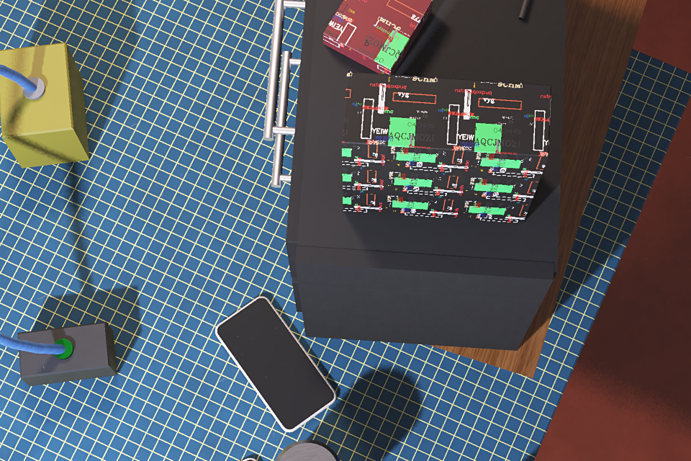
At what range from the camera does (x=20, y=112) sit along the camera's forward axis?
5.723ft

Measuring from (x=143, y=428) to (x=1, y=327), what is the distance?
20.1 centimetres

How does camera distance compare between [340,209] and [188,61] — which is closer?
[340,209]

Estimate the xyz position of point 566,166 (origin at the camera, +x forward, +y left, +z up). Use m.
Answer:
(1.842, -0.257, 0.075)

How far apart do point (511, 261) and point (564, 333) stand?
352 millimetres

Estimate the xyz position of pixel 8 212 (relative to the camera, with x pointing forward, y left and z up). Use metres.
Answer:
(1.831, 0.391, 0.021)

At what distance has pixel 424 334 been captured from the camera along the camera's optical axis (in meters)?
1.734

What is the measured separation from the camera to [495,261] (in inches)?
57.57

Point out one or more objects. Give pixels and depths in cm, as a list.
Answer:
- phone [276, 364]: 177.4 cm

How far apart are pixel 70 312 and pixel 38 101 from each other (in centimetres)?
24.3

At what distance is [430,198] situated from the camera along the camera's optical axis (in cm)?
141.7

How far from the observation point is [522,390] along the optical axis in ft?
5.816

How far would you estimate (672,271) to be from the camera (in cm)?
268.7

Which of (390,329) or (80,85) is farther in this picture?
(80,85)

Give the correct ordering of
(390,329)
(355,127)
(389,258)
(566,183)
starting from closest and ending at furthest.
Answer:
(355,127)
(389,258)
(390,329)
(566,183)

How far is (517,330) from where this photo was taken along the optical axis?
66.25 inches

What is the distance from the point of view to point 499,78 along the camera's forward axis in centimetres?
151.1

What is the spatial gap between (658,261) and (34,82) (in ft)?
4.287
